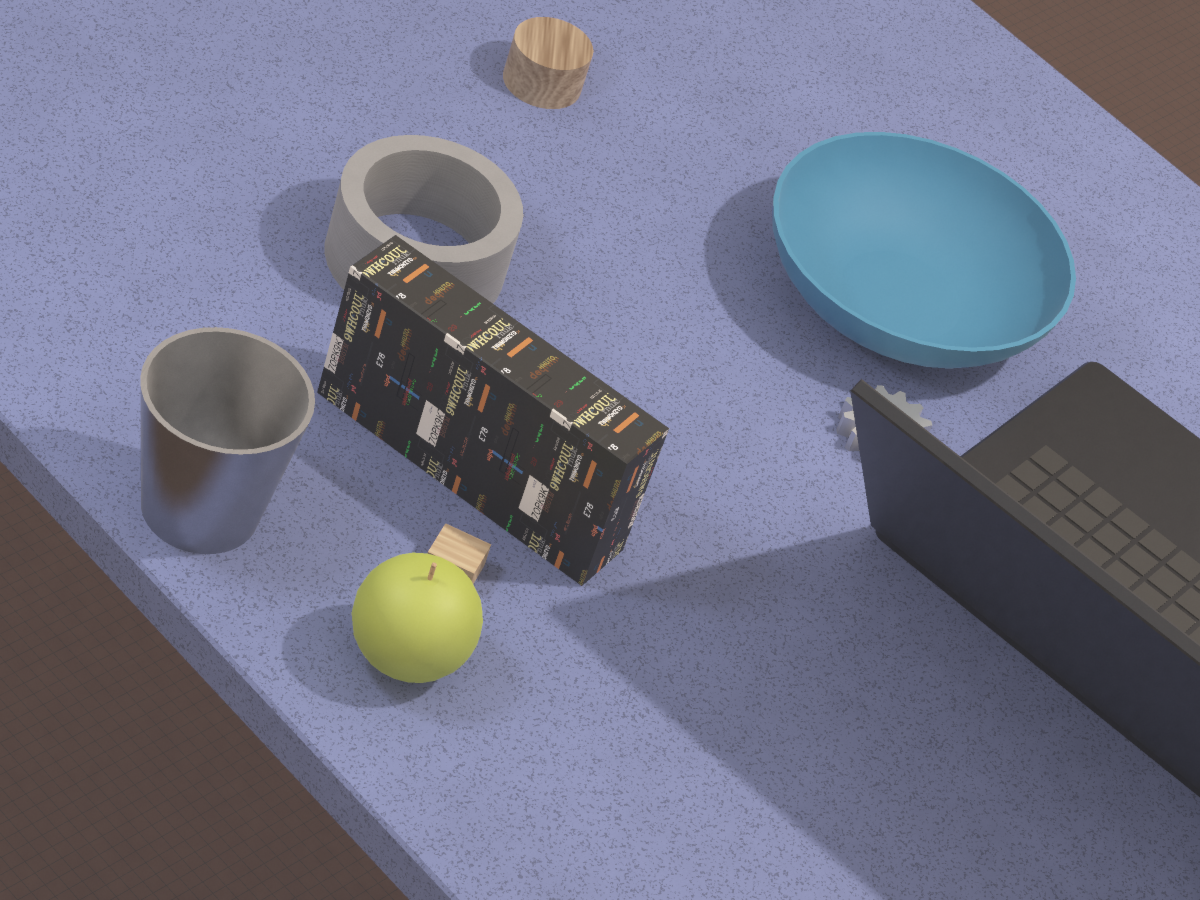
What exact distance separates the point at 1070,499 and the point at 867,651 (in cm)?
17.2

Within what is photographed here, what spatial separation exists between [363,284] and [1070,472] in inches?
16.38

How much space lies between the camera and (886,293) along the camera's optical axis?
181.9 cm

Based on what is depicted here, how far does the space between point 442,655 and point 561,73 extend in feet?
1.540

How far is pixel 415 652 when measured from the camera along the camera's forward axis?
149.9 cm

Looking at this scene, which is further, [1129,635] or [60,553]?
[60,553]

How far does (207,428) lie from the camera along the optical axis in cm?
158.1

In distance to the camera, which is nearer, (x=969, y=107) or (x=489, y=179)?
(x=489, y=179)

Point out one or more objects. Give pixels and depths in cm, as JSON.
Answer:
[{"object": "cup", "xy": [221, 410], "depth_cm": 157.4}, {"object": "bowl", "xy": [920, 250], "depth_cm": 185.2}]

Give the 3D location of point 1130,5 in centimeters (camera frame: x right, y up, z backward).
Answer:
(54.6, 45.7, -325.6)

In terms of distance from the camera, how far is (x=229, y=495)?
4.986ft

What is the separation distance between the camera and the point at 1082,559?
145.5 centimetres

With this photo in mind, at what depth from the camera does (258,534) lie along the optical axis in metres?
1.577

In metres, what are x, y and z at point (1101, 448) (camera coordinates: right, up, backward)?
(0.279, 0.001, -1.760)

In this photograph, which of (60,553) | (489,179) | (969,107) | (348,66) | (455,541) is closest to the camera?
(455,541)

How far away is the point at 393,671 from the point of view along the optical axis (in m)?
1.510

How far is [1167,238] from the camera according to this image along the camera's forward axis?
192.6cm

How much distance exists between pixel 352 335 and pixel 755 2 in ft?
1.601
